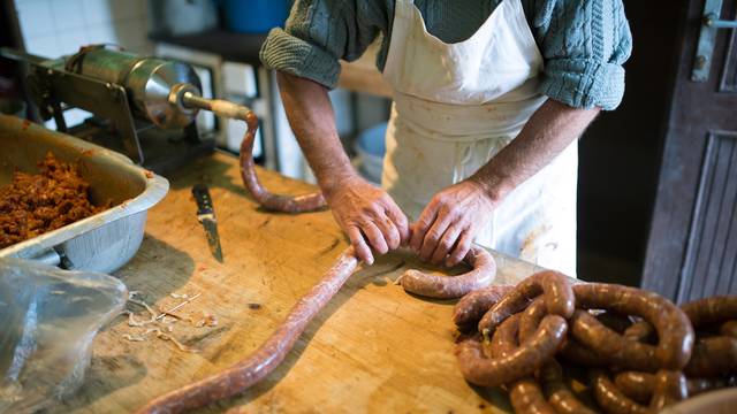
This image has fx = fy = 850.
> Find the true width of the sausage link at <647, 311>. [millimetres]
approx. 29 mm
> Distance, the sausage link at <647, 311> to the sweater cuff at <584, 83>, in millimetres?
approx. 360 mm
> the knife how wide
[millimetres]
approx. 25 mm
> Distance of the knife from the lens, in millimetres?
approx. 1333 mm
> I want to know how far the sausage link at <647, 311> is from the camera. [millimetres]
approx. 941 mm
